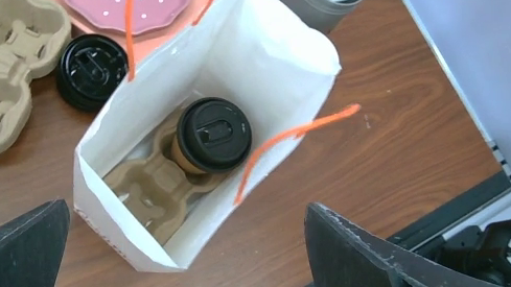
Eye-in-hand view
the cardboard carrier seen at (140,193) offset left or right ... Left 7.7 cm
fingertip plane to the paper bag seen at (274,61) ... 23.4 cm
the takeout coffee seen at (213,136) side relative to gripper (left/right) ... Right
